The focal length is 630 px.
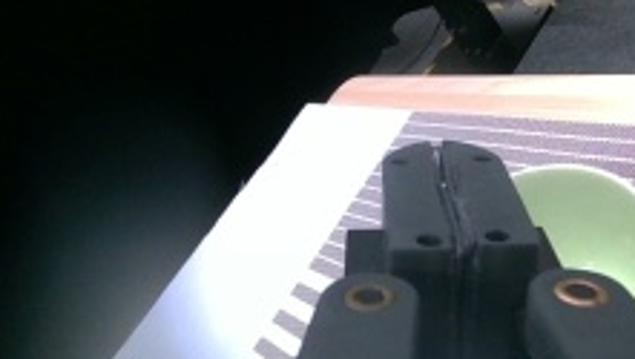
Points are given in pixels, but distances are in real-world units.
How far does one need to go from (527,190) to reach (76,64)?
1121mm

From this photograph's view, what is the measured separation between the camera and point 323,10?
1545 millimetres

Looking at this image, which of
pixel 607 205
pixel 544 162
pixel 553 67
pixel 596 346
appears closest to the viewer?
pixel 596 346

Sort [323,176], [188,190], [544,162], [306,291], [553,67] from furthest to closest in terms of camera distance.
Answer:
[553,67], [188,190], [323,176], [306,291], [544,162]

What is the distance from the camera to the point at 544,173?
267mm

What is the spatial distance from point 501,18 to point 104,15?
1096mm

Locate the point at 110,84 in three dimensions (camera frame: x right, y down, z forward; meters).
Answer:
(-0.402, -0.188, 1.266)

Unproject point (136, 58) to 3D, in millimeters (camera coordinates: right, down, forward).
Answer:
(-360, -244, 1289)

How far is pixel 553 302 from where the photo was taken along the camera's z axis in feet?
0.220

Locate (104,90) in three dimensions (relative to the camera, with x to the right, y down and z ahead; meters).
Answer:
(-0.411, -0.176, 1.261)

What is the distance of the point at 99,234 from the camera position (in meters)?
1.283

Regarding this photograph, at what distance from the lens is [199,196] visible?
1.397 metres

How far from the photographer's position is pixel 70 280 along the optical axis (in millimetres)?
1262

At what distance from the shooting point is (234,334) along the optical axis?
1.550 ft

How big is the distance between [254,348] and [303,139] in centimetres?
22.4

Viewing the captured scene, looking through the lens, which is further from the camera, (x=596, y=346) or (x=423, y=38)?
(x=423, y=38)

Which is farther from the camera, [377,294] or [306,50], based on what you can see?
[306,50]

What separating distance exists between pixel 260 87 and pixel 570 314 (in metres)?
1.421

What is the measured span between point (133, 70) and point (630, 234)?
1180mm

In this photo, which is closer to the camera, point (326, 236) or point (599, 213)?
point (599, 213)

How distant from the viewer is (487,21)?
1.671 meters

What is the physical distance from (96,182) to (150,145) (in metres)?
0.129

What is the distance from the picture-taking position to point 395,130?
50.0cm
